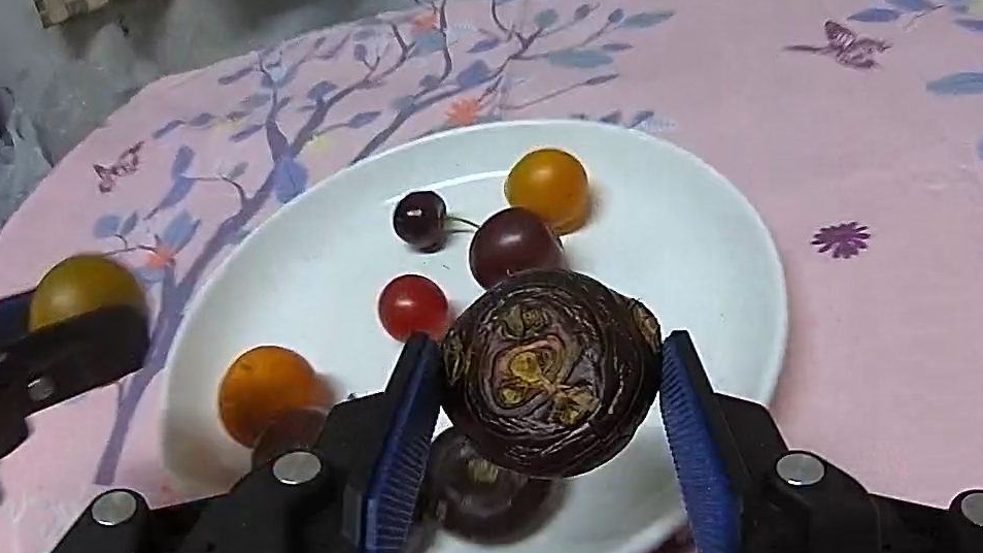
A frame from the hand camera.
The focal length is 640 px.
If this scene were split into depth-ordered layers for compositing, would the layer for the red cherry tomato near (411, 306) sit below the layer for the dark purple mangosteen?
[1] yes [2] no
[1]
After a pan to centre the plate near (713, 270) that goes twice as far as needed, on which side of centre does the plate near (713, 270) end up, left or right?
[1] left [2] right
[1]
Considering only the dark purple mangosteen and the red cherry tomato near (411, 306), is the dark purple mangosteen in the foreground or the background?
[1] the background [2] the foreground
[2]
